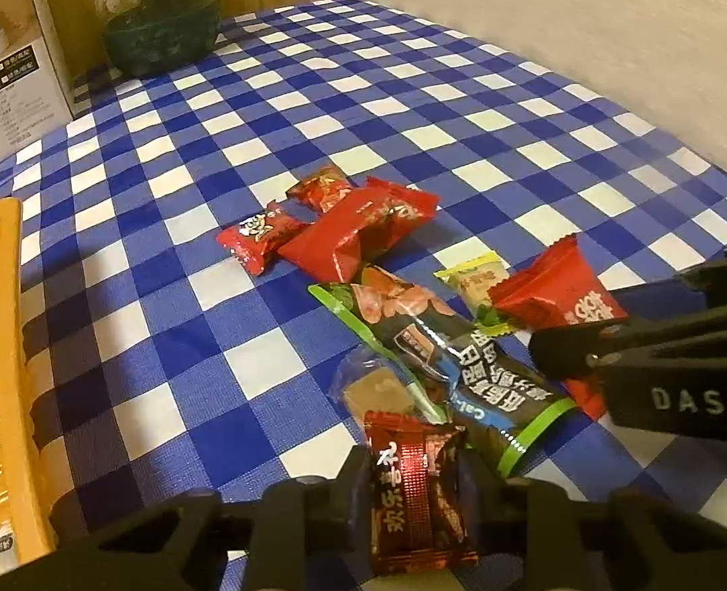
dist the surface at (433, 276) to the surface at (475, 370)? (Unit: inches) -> 2.8 inches.
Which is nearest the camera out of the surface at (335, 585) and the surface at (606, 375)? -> The surface at (606, 375).
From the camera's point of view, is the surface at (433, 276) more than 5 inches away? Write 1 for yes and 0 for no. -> 1
